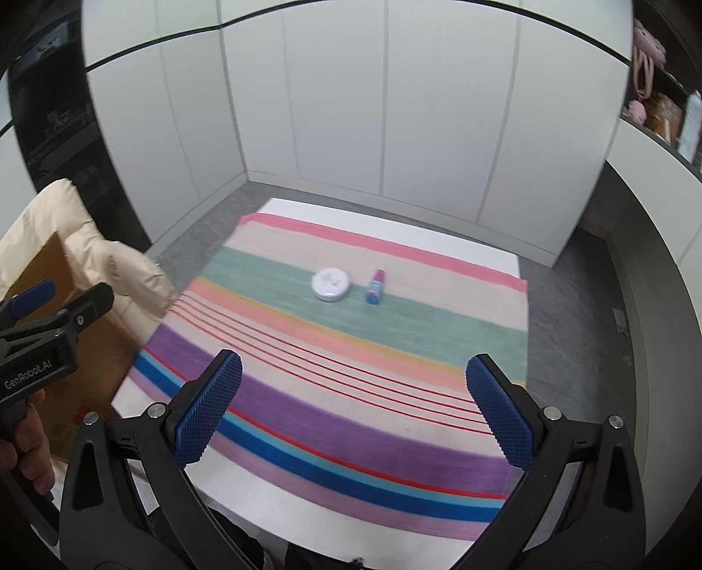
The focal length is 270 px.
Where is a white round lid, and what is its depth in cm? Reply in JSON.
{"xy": [330, 283], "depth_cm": 39.9}
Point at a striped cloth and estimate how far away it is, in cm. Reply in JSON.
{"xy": [352, 410], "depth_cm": 29.0}
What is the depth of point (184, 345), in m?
0.341
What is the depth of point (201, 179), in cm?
124.9
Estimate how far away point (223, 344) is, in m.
0.347
